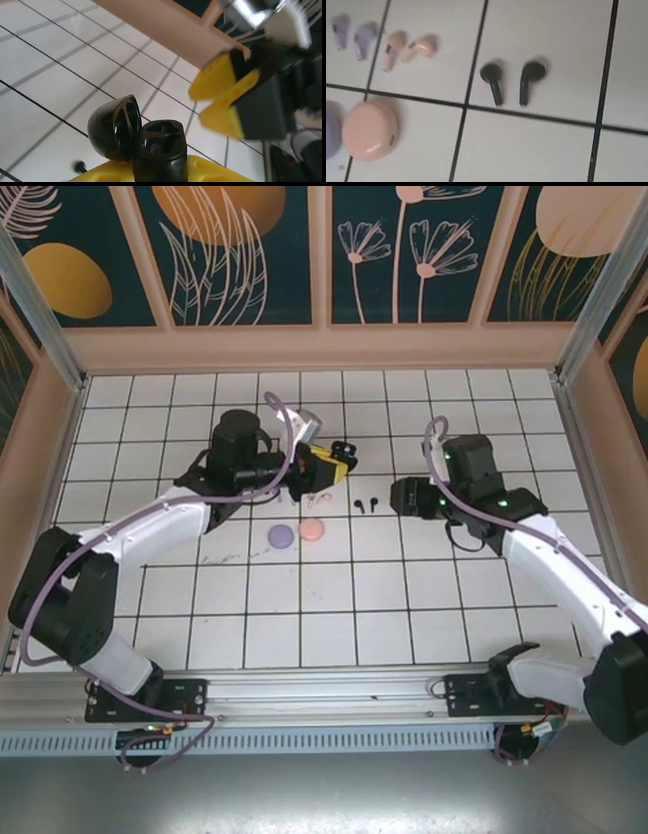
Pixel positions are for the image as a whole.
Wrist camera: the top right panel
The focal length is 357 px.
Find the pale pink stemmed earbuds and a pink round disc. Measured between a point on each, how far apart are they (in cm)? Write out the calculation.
Pale pink stemmed earbuds: at (411, 48), depth ≈ 29.6 cm
Pink round disc: at (371, 129), depth ≈ 28.5 cm
Offset across the image ≈ 7.2 cm
Depth offset = 29.6 - 28.5 = 1.1 cm
Total distance = √(offset across the image² + depth offset²) = √(7.2² + 1.1²) = 7.3 cm
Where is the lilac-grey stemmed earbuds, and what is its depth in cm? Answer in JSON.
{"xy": [367, 34], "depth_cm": 32.4}
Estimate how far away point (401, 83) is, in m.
0.31
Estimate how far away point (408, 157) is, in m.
0.29
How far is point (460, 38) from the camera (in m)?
0.29
